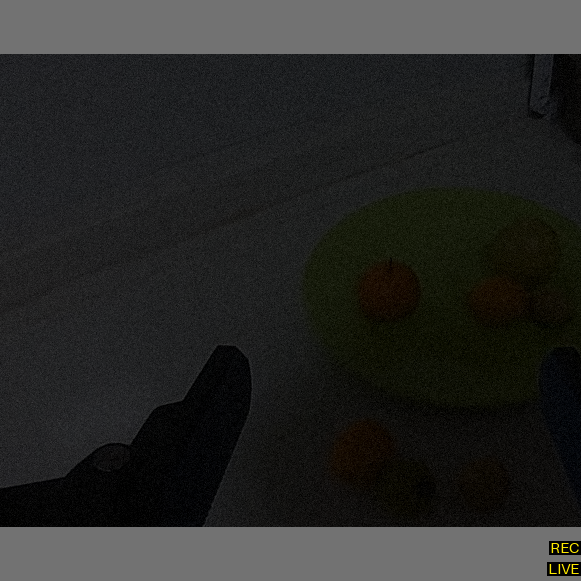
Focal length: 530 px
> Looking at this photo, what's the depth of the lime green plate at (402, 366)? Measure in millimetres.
The depth is 300 mm.
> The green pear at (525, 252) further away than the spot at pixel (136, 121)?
No.
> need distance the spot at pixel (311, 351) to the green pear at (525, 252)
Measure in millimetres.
Estimated: 155 mm.
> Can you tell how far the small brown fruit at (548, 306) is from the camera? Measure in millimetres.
I'd say 300 mm.
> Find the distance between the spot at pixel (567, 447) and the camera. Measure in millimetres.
Depth: 88 mm.
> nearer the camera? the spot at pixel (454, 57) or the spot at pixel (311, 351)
The spot at pixel (311, 351) is closer.
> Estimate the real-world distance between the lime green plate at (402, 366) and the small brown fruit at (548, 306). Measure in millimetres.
Around 101 mm, point to point.
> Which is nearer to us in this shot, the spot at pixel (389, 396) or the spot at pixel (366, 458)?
The spot at pixel (366, 458) is the nearer one.
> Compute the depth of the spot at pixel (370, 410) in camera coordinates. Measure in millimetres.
It's roughly 298 mm from the lens.
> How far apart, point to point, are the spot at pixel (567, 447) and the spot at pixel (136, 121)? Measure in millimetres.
382 mm
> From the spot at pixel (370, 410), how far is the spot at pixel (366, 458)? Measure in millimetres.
Close to 52 mm.
